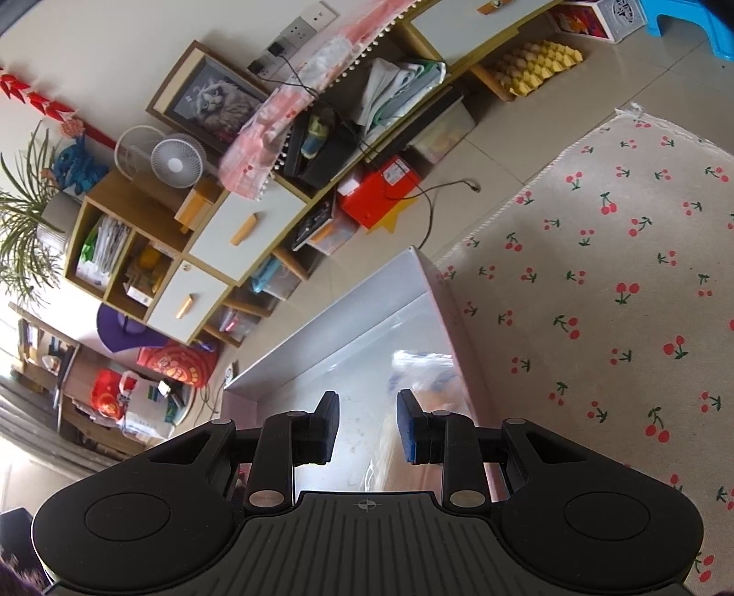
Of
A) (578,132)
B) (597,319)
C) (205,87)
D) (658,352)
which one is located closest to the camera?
(658,352)

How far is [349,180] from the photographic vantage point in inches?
36.14

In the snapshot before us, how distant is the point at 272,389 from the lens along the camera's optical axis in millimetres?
338

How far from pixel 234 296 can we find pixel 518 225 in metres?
1.104

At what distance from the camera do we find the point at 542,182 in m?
0.224

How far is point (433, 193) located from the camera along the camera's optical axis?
0.870 meters

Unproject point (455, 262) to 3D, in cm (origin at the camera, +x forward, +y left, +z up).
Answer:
(25.4, -6.6, 4.1)

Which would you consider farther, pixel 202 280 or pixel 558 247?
pixel 202 280

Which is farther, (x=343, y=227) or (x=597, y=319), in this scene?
(x=343, y=227)

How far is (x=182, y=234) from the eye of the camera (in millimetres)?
982

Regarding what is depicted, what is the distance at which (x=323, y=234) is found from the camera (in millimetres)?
1022

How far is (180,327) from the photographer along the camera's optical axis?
1.147 m

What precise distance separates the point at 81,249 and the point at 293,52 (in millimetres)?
964

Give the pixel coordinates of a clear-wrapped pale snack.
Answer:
[427, 381]

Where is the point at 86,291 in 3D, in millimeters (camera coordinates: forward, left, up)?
(943, 1038, 91)

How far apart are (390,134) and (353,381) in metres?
0.755

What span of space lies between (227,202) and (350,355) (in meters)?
0.771

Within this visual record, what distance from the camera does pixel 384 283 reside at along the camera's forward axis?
0.829 ft
